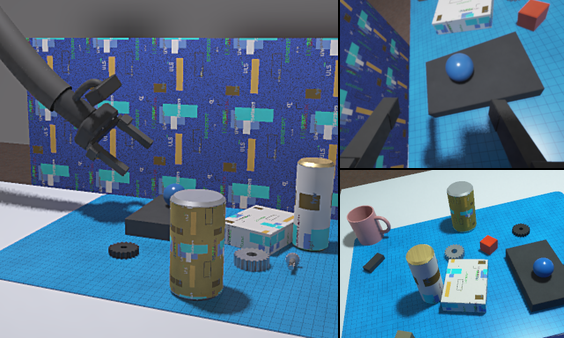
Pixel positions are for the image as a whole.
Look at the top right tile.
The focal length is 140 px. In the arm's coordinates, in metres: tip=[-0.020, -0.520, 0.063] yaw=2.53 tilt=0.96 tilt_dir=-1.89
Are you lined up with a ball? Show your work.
Ball: at (459, 67)
Going straight down, the gripper lands at: (470, 123)
Offset right in the image ≈ 0.003 m
Offset up in the image ≈ 0.061 m
Image right, in the arm's axes = (cos(yaw), sin(yaw)) = (cos(2.53), sin(2.53)) = (-0.819, 0.574)
Image up, in the arm's axes = (-sin(yaw), cos(yaw)) = (-0.574, -0.819)
Move = offset right × image right + offset up × image up = 0.003 × (-0.819, 0.574) + 0.061 × (-0.574, -0.819) = (-0.037, -0.048) m
New position = tip + move = (-0.020, -0.520) + (-0.037, -0.048) = (-0.057, -0.568) m
Length of the move = √((-0.037)² + (-0.048)²) = 0.061 m
Lined up (within 0.02 m)? 0.061 ≥ 0.02, so no
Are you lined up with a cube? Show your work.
Cube: at (532, 14)
Going straight down, the gripper lands at: (470, 123)
Offset right in the image ≈ 0.110 m
Offset up in the image ≈ 0.151 m
Image right, in the arm's axes = (cos(yaw), sin(yaw)) = (cos(2.53), sin(2.53)) = (-0.819, 0.574)
Image up, in the arm's axes = (-sin(yaw), cos(yaw)) = (-0.574, -0.819)
Move = offset right × image right + offset up × image up = 0.110 × (-0.819, 0.574) + 0.151 × (-0.574, -0.819) = (-0.177, -0.061) m
New position = tip + move = (-0.020, -0.520) + (-0.177, -0.061) = (-0.197, -0.581) m
Length of the move = √((-0.177)² + (-0.061)²) = 0.187 m
Lined up (within 0.02 m)? 0.187 ≥ 0.02, so no
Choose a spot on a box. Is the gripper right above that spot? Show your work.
Box: at (487, 79)
Going straight down, the gripper lands at: (470, 123)
Offset right in the image ≈ 0.034 m
Offset up in the image ≈ 0.054 m
Image right, in the arm's axes = (cos(yaw), sin(yaw)) = (cos(2.53), sin(2.53)) = (-0.819, 0.574)
Image up, in the arm's axes = (-sin(yaw), cos(yaw)) = (-0.574, -0.819)
Move = offset right × image right + offset up × image up = 0.034 × (-0.819, 0.574) + 0.054 × (-0.574, -0.819) = (-0.059, -0.025) m
New position = tip + move = (-0.020, -0.520) + (-0.059, -0.025) = (-0.079, -0.545) m
Length of the move = √((-0.059)² + (-0.025)²) = 0.064 m
Lined up (within 0.02 m)? 0.064 ≥ 0.02, so no
